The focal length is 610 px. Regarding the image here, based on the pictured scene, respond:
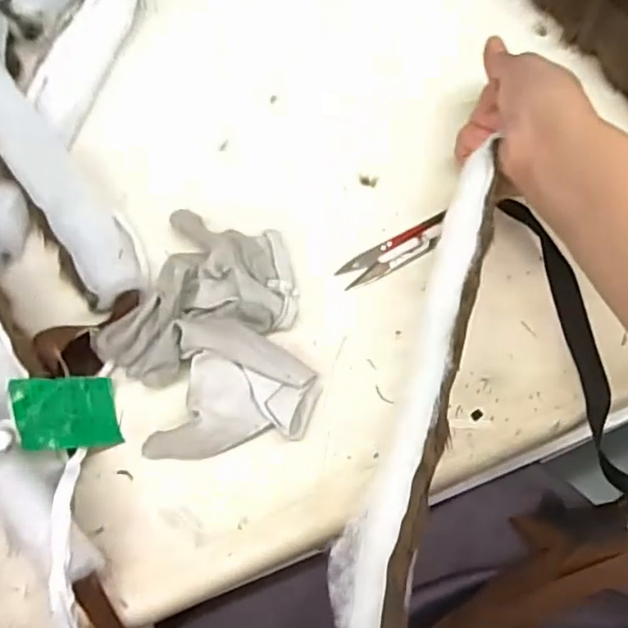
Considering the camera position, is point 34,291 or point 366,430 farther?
point 34,291

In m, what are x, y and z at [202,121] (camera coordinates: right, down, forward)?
(-0.078, -0.135, 0.493)

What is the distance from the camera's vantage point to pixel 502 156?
37.9 centimetres

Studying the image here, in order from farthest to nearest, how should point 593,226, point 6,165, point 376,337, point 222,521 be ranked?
point 6,165, point 376,337, point 222,521, point 593,226

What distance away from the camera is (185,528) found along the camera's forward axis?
35.8 cm

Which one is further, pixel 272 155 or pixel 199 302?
pixel 272 155

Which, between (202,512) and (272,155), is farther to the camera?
(272,155)

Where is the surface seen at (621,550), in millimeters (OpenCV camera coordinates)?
(220, 169, 387)

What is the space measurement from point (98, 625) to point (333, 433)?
0.172m

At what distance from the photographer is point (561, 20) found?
0.489 m

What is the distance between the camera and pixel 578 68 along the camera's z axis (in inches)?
18.90

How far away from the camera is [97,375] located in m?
0.402

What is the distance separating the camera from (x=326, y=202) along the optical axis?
45.0 centimetres

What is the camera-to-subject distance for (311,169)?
1.518ft

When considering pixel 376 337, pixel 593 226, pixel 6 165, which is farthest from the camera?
pixel 6 165

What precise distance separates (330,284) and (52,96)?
0.246 metres

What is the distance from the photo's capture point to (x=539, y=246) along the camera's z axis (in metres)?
0.410

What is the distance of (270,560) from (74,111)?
13.80 inches

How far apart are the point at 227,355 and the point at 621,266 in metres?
0.229

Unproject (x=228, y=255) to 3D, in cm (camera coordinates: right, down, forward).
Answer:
(-5.3, -3.3, 41.9)

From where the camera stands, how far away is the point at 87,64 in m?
0.507

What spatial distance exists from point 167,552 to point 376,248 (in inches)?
9.39

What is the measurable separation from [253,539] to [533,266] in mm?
255
